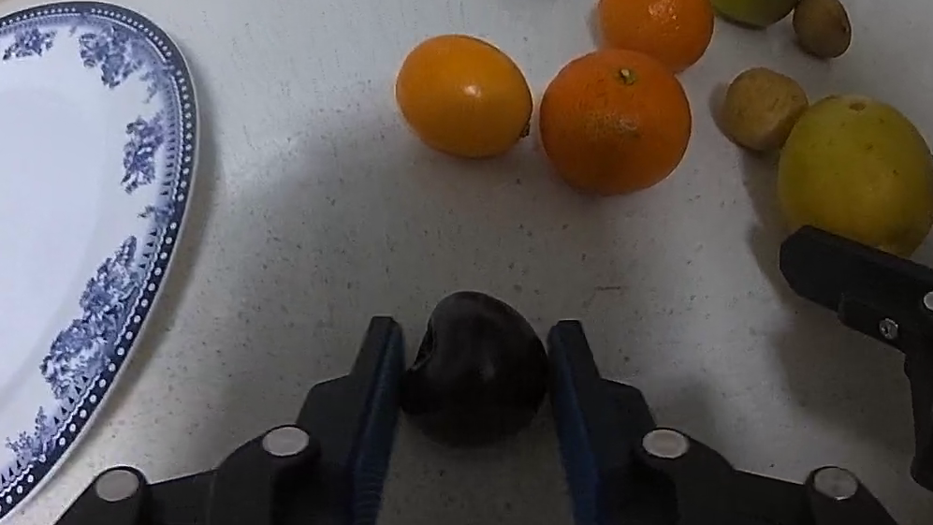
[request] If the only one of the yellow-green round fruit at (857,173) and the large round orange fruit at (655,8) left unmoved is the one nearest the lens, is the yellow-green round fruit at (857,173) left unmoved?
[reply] yes
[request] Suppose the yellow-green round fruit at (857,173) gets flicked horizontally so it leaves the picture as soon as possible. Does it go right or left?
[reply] right
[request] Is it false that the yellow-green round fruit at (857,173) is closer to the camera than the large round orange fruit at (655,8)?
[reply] no
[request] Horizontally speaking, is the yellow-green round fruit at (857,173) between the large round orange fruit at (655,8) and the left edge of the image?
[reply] no
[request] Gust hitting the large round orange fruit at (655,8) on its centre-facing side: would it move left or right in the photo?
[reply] right
